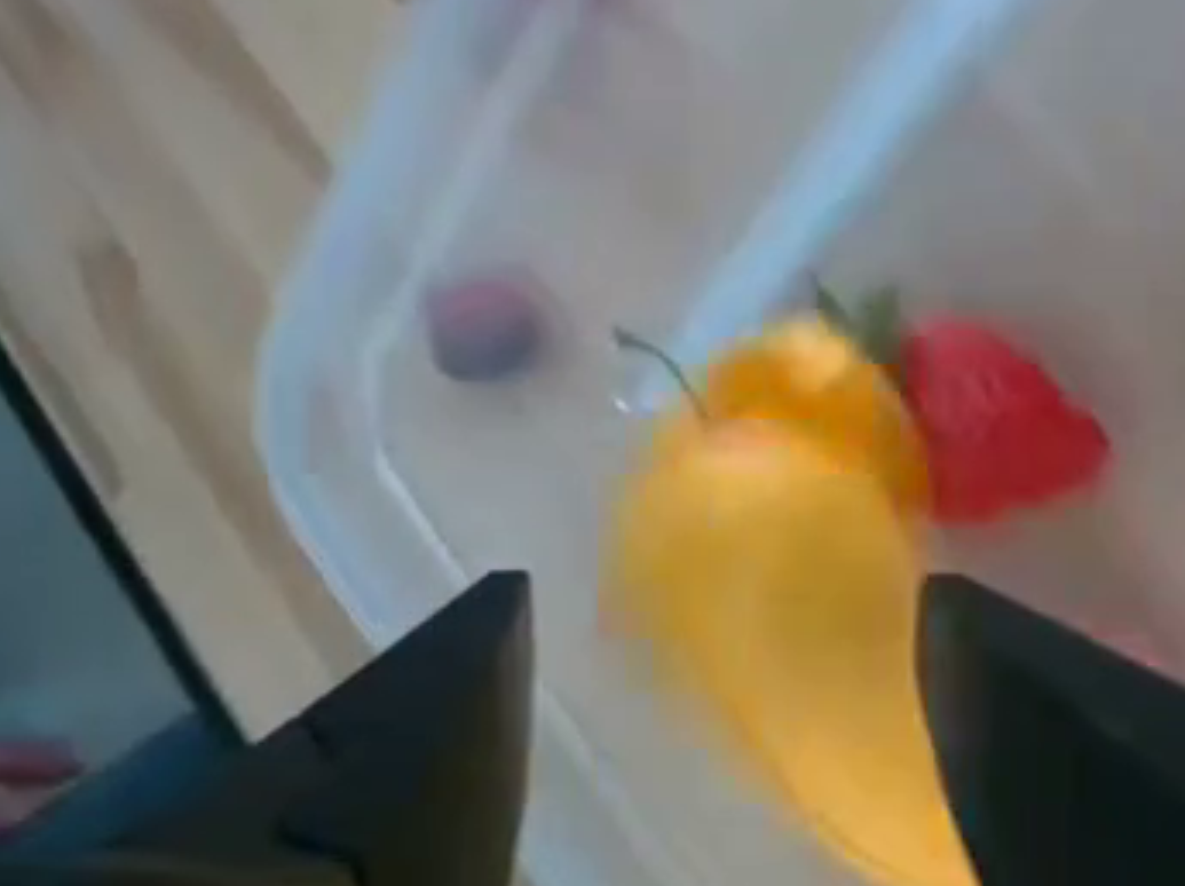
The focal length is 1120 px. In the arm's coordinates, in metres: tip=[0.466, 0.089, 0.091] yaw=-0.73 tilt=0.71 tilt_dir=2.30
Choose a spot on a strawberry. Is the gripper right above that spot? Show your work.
Strawberry: pixel (1014, 444)
Where the gripper would land: (1107, 424)
Gap right in the image ~ -0.012 m
Gap up in the image ~ -0.004 m
Image right, in the arm's axes = (cos(yaw), sin(yaw)) = (cos(-0.73), sin(-0.73)) = (0.745, -0.667)
Image up, in the arm's axes = (-sin(yaw), cos(yaw)) = (0.667, 0.745)
Move = gap right * image right + gap up * image up = -0.012 * (0.745, -0.667) + (-0.004) * (0.667, 0.745) = (-0.012, 0.005) m
Target = tip + move = (0.466, 0.089) + (-0.012, 0.005) = (0.454, 0.094) m
Distance to move = sqrt((-0.012)**2 + 0.005**2) = 0.013 m
Lined up (within 0.02 m)? 0.013 < 0.02, so yes
